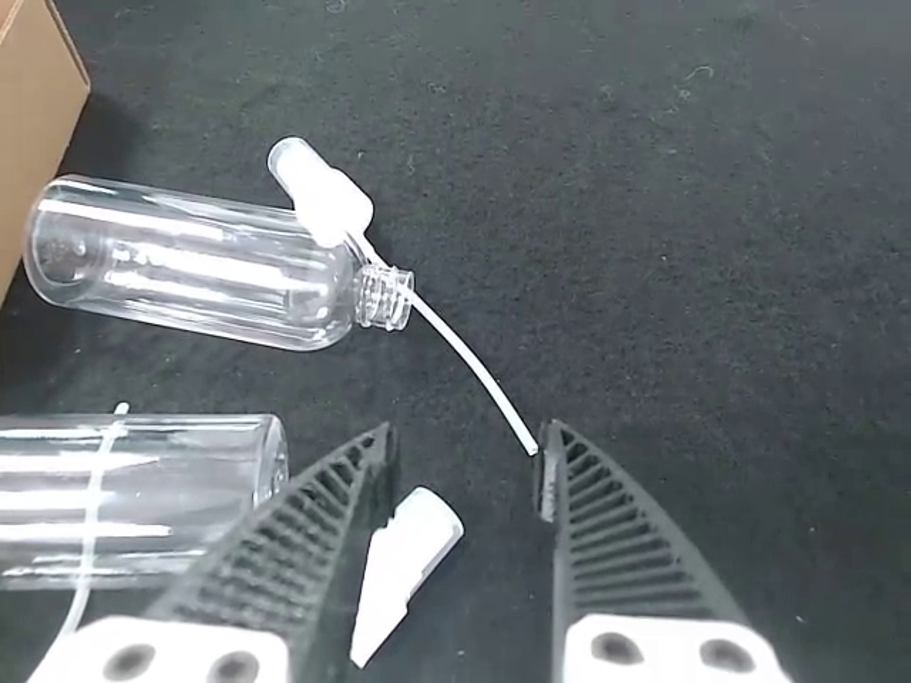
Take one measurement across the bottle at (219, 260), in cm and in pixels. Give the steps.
True size ≈ 4.2 cm
Edge pixels: (206, 332), (231, 201)
Size in pixels = sqrt((231 - 206)^2 + (332 - 201)^2) = 133 px
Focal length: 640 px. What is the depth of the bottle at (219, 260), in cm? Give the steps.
Depth = focal length * true size / size in pixels = 640 * 4.2 / 133 = 20.2 cm
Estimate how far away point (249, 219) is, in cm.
19.9
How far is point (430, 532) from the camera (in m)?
0.172
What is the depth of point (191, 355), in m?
0.207
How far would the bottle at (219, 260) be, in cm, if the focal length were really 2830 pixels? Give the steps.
Depth = focal length * true size / size in pixels = 2830 * 4.2 / 133 = 89.4 cm
